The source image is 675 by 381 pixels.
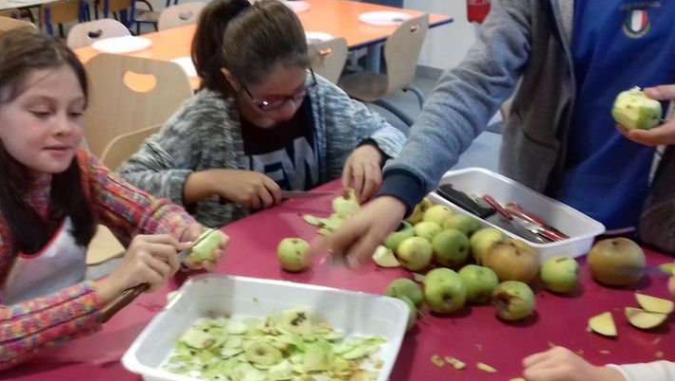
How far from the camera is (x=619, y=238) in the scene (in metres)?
1.34

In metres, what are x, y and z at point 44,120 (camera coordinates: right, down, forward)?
(-0.54, -0.13, 1.34)

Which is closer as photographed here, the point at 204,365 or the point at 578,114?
the point at 204,365

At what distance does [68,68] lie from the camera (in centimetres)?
139

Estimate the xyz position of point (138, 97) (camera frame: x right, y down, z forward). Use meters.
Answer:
(-0.66, -0.31, 2.45)

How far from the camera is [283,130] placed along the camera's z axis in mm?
1877

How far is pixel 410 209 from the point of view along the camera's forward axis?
120 centimetres

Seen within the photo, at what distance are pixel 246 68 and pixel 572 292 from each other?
2.79 feet

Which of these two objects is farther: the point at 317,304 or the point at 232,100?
the point at 232,100

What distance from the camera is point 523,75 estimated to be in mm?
1466

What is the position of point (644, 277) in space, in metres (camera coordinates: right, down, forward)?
(0.53, 0.15, 1.32)

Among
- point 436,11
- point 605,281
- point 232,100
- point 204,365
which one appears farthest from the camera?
point 436,11

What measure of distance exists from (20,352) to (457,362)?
63 centimetres

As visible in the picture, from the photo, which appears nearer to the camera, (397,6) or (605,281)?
(605,281)

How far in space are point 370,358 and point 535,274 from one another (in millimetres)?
355

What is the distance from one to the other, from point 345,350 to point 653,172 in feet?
2.36

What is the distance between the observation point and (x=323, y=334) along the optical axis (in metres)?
1.15

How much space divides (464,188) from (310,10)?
8.84 feet

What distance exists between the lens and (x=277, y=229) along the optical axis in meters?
1.51

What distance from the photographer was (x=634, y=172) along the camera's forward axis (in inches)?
57.1

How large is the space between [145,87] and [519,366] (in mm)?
2057

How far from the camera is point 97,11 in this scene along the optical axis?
20.4 feet

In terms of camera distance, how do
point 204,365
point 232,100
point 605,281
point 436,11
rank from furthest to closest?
point 436,11
point 232,100
point 605,281
point 204,365
